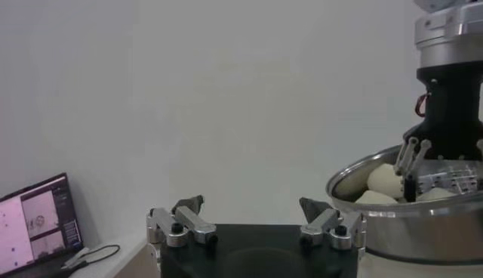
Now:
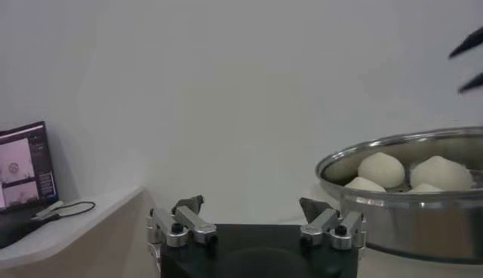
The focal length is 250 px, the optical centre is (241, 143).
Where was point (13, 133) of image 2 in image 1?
[38, 187]
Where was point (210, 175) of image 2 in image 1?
[227, 205]
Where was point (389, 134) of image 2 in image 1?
[394, 143]
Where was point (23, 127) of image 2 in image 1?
[47, 180]
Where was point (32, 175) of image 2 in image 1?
[57, 225]
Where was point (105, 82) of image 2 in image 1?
[119, 129]
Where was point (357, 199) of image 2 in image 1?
[369, 213]
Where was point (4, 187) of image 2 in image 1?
[31, 240]
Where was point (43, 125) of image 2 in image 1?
[65, 176]
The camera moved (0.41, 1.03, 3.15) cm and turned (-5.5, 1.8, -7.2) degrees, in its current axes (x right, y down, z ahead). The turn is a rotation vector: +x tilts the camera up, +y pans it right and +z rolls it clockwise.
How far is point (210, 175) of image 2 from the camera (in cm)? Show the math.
Match in image 1: (227, 205)
Lens distortion: small
Without the rotation = (227, 205) rotated by (5.5, -1.8, 7.2) degrees = (213, 178)
Parallax in x = 213 - 210 = 3 px, too small to triangulate
Depth ≈ 73.8 cm
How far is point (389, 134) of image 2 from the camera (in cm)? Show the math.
Match in image 1: (394, 143)
Lens distortion: small
Without the rotation = (394, 143) rotated by (5.5, -1.8, 7.2) degrees = (384, 138)
Parallax in x = 384 - 389 = -5 px, too small to triangulate
Depth ≈ 67.5 cm
